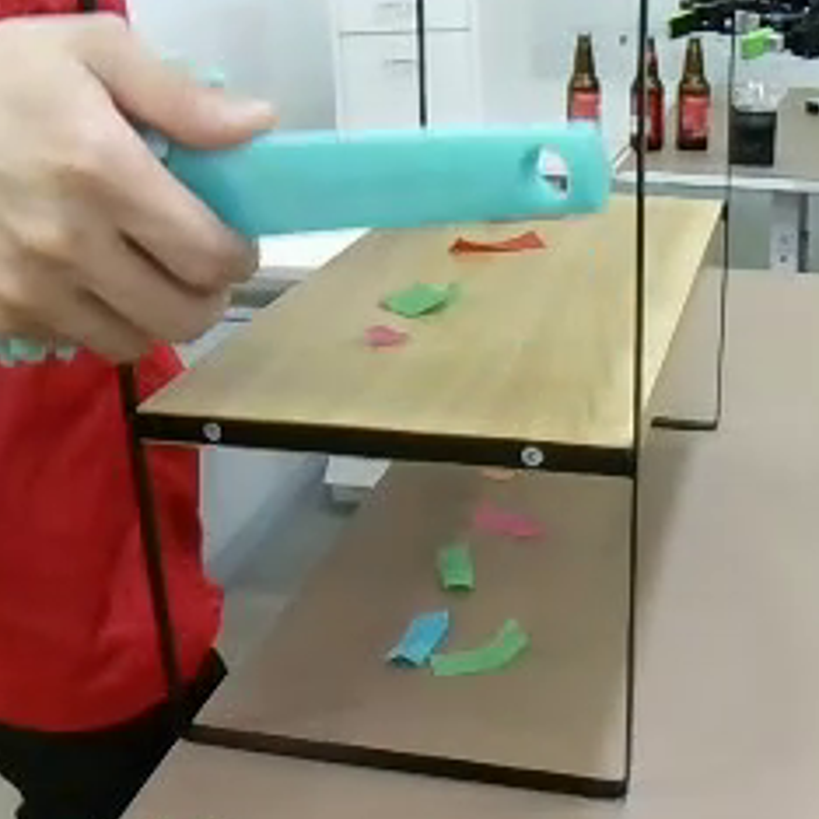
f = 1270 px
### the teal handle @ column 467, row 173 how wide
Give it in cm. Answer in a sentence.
The real-world width of the teal handle @ column 467, row 173 is close to 2.7cm.

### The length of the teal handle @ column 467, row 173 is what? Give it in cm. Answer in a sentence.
The estimate for the length of the teal handle @ column 467, row 173 is 12.1cm.

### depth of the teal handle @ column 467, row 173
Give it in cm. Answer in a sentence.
Seen from the camera, the teal handle @ column 467, row 173 lies at a depth of 35.0cm.

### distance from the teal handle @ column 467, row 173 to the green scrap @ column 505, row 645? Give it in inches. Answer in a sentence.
Between the teal handle @ column 467, row 173 and the green scrap @ column 505, row 645, the distance is 12.9in.

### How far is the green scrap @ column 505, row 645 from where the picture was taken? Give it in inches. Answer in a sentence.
Measured from the camera, the green scrap @ column 505, row 645 is 24.8in away.

